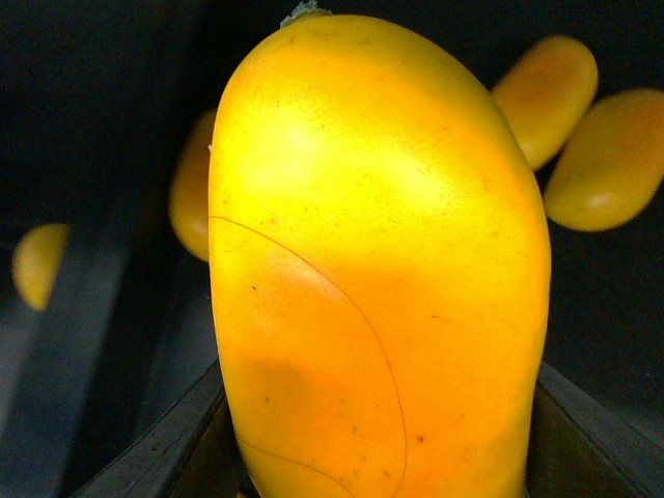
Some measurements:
What distance separates pixel [331, 26] from the camera? -> Roughly 64 millimeters
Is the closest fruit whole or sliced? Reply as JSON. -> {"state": "whole"}
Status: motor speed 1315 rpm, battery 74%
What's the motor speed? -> The motor speed is 1315 rpm.
Find the depth of the yellow-orange mango at [374, 259]. -> Roughly 61 millimeters
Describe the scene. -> A large, glossy yellow-orange object that looks like a mango fills the middle of the view, with dark gripper parts on either side near the bottom. Several similar yellow-orange objects lie behind it on a dark surface. The big one has small dark specks and thin curved lines on its skin.
Is the distance from the camera to pixel [352, 174] greater than the distance to pixel [577, 130]? -> No
Is pixel [502, 234] more remote from the camera than pixel [561, 187]? -> No
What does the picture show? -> A close-up of a shiny yellow-orange mango-like fruit, with more like it on a dark surface behind.
